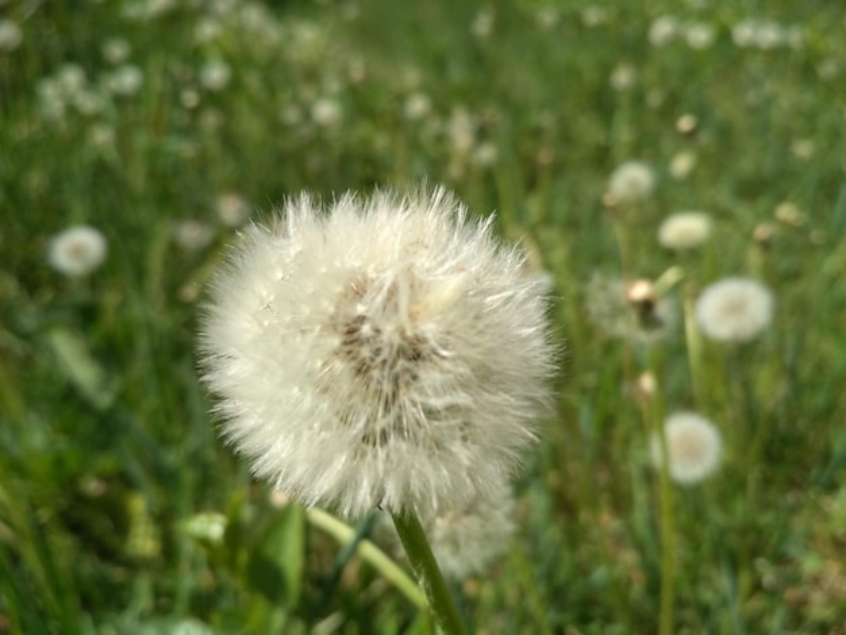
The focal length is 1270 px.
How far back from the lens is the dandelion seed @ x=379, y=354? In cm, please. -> 18.2 centimeters
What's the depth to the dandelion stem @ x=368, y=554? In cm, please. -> 23.3 centimeters
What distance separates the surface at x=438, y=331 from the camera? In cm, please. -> 18.0 centimeters
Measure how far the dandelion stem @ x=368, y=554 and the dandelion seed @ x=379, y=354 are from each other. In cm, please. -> 6.4 centimeters
